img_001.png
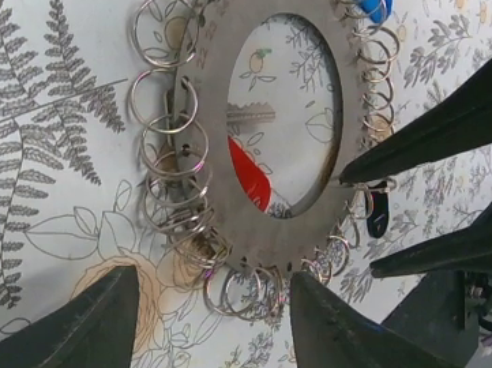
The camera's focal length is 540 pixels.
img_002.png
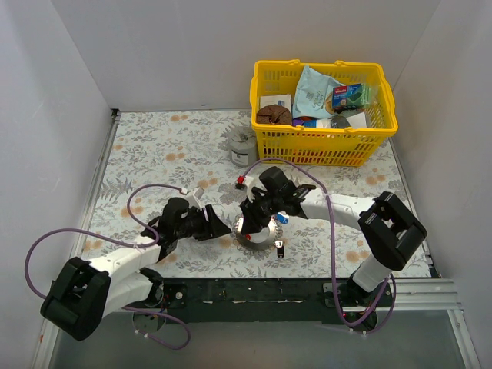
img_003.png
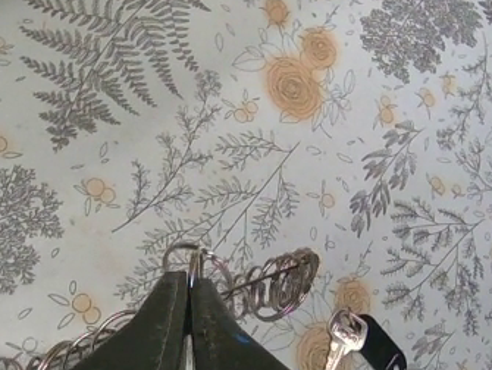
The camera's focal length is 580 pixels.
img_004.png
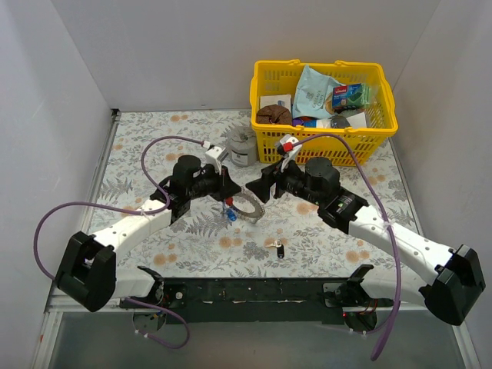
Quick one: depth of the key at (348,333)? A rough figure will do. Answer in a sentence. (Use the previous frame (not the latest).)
The range from the camera to the key at (348,333) is 0.35 m.
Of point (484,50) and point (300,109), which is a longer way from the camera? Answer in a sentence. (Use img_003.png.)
For point (484,50) versus point (300,109), the deeper object is point (484,50).
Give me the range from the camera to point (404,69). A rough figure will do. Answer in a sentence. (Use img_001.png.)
Relative to the camera, point (404,69) sits at a depth of 0.32 m.
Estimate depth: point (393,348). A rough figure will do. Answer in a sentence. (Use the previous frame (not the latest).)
The depth of point (393,348) is 0.36 m.
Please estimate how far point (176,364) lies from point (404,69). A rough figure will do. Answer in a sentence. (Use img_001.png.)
Point (176,364) and point (404,69) sit about 0.22 m from each other.
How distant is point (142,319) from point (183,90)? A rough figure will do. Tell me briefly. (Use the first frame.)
Straight-line distance, point (183,90) to point (142,319): 0.08 m.
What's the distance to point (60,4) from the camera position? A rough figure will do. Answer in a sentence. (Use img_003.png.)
Looking through the camera, point (60,4) is about 0.32 m away.
